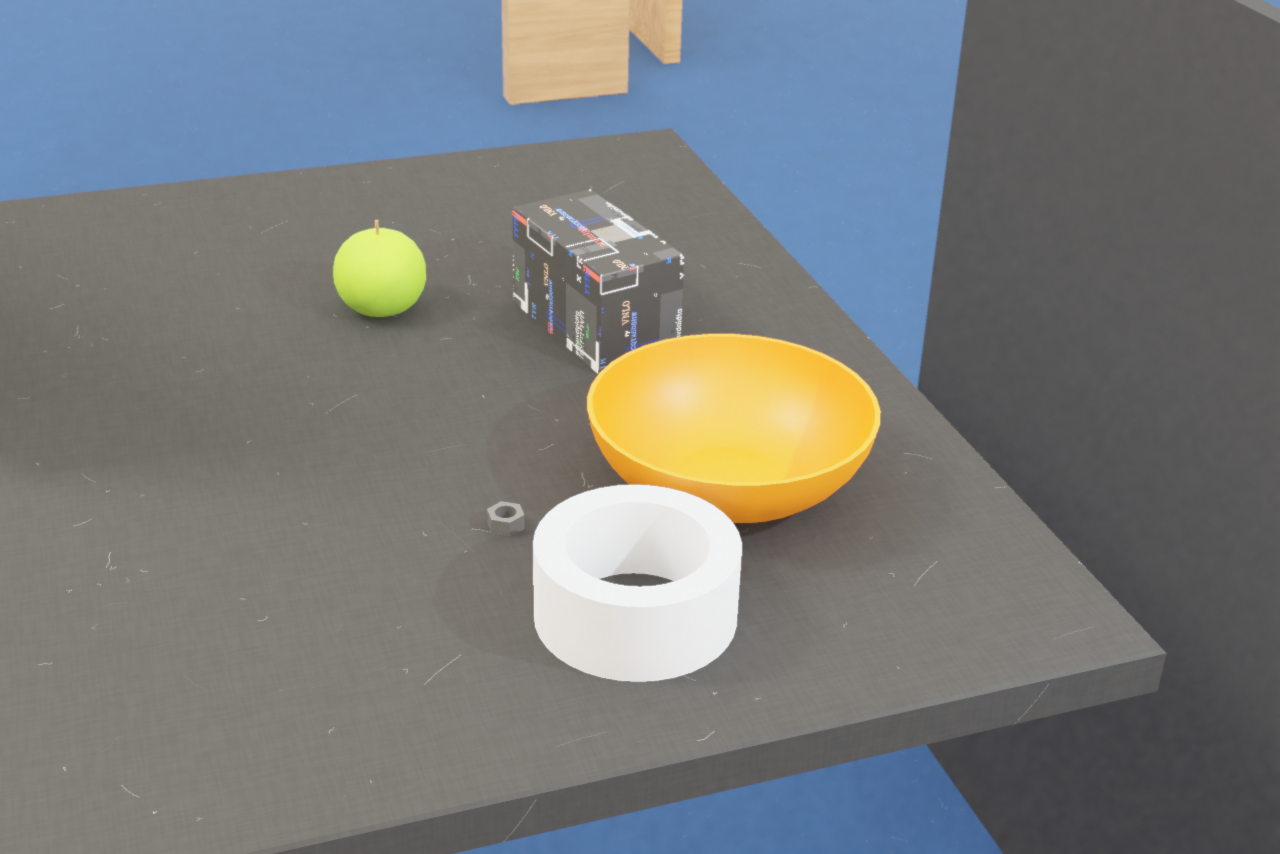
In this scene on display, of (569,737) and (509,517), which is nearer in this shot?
(569,737)

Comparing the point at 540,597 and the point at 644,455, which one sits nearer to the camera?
the point at 540,597

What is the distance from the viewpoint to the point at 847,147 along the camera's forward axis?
334.6cm

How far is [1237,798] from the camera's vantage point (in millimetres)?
1350

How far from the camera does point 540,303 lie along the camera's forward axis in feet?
3.883

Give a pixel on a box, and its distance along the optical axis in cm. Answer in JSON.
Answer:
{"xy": [595, 277], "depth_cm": 110.3}

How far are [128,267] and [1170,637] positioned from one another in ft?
2.875

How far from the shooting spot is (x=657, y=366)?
1.063 meters

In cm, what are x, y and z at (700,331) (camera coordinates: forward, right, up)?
(119.1, 4.2, 6.7)

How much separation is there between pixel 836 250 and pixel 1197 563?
1653 millimetres

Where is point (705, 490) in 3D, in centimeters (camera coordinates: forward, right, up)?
(93.3, 3.6, -3.5)

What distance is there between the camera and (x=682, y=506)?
0.922 meters

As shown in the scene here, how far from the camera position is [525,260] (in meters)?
1.186

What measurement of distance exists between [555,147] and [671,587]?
2.269 feet

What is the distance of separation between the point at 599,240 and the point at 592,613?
14.11 inches

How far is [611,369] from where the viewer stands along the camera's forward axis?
3.392 ft

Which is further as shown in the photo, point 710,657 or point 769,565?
point 769,565

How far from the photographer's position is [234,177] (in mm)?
1396
